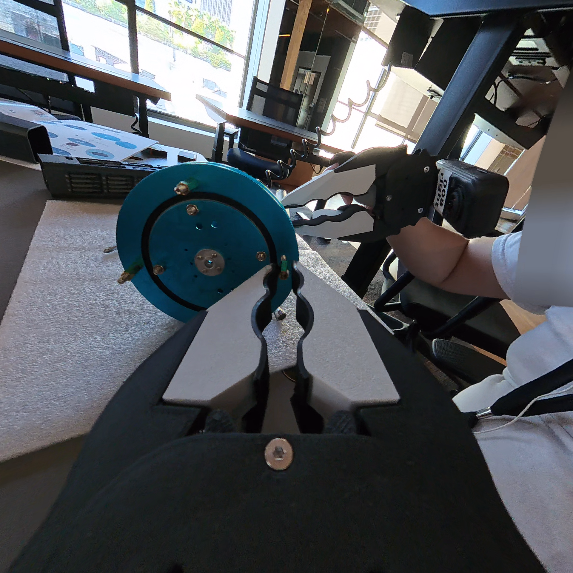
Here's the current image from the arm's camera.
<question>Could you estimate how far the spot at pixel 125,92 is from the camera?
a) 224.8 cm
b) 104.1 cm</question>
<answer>b</answer>
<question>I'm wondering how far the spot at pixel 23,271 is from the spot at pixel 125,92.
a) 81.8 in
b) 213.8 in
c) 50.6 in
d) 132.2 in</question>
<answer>c</answer>
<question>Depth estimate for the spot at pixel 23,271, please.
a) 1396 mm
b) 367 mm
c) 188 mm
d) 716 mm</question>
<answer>c</answer>
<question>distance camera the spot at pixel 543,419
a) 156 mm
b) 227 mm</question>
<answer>b</answer>
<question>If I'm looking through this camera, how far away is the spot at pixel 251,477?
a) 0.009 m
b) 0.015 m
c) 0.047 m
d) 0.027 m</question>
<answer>c</answer>
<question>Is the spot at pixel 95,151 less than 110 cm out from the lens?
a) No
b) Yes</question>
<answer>b</answer>
